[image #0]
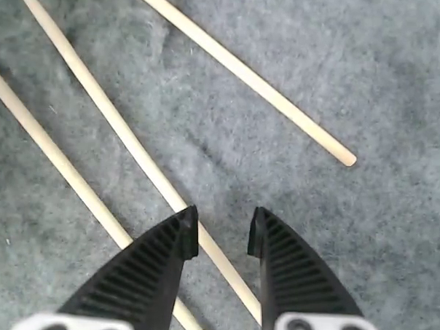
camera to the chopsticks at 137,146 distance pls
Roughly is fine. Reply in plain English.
Close to 142 millimeters.
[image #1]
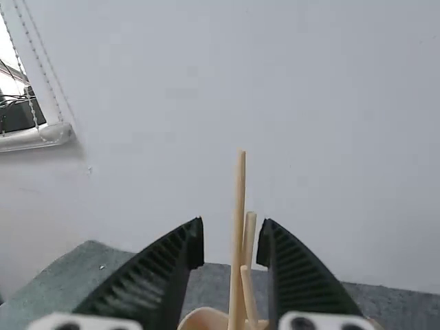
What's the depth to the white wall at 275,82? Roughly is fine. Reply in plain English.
The white wall at 275,82 sits about 360 millimeters away.
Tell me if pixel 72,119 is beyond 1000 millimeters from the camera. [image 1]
no
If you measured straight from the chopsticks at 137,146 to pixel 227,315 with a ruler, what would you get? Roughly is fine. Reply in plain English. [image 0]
That's roughly 82 millimeters.
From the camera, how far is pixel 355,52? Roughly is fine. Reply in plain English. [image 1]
Somewhere near 310 millimeters.
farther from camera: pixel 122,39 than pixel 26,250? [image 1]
no
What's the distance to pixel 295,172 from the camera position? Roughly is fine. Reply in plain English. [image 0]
143 millimeters, roughly.
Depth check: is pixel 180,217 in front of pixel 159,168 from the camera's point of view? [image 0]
yes
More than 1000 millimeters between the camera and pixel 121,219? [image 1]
no
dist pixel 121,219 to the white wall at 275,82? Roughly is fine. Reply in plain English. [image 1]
Straight line: 425 millimeters.
